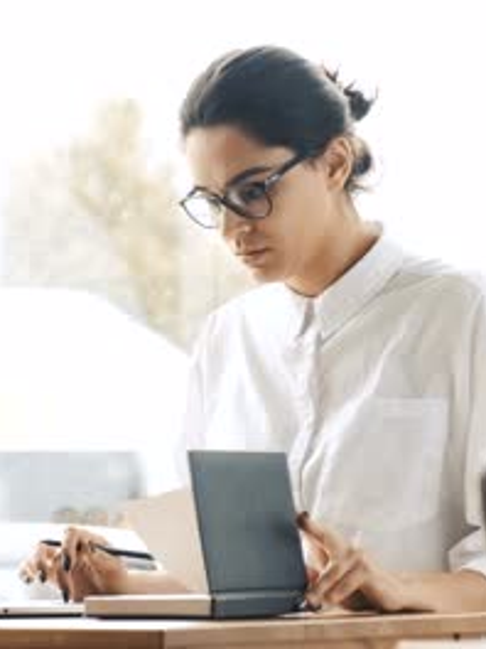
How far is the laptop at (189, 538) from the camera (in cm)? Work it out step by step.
Edges: (85, 599), (305, 598)
Physical size ≈ 23.3 cm
Size in the image = √((305 - 85)² + (599 - 598)²) = 220 px
Focal length ≈ 2040 px
Depth = focal length × physical size / size in the image = 2040 × 23.3 / 220 = 216.1 cm
